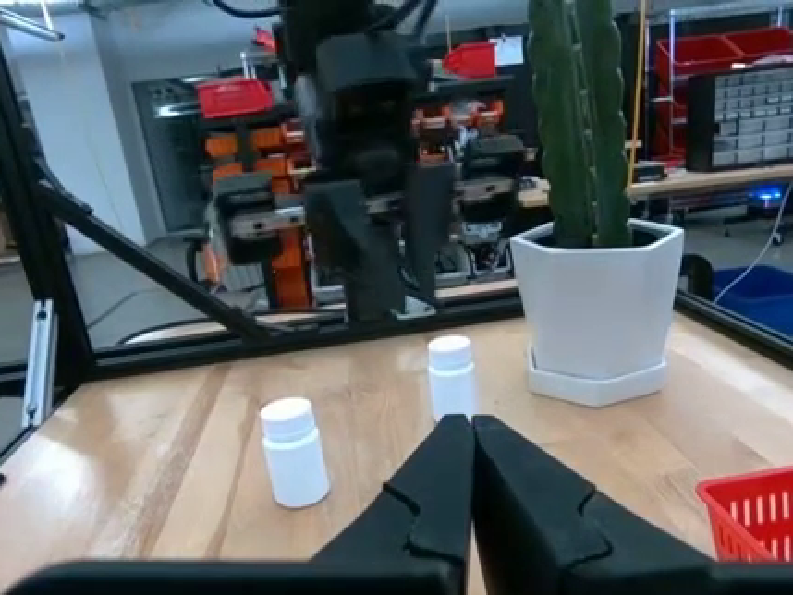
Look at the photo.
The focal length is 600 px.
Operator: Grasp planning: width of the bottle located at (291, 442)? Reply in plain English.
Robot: That'd be about 37 millimeters.
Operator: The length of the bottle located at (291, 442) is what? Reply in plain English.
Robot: It comes to about 78 millimeters.
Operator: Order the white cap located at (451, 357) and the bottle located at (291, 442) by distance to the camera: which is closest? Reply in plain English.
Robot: The bottle, I think.
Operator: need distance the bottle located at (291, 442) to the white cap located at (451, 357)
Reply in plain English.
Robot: approx 154 millimeters
